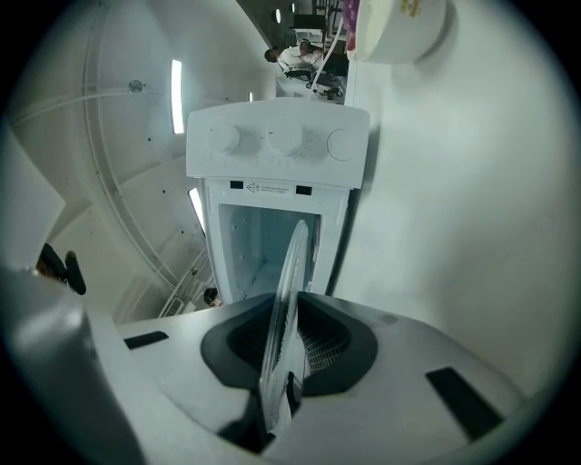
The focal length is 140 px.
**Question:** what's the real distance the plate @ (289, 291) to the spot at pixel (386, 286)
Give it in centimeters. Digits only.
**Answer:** 9.0

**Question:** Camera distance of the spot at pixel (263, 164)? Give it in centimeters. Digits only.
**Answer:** 15.0

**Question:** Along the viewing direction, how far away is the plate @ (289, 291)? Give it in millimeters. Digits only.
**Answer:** 100

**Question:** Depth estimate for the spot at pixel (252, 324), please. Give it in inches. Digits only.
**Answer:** 2.7

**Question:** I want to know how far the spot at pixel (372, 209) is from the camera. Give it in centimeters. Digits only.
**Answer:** 15.2

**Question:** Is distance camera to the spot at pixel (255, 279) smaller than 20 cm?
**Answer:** No

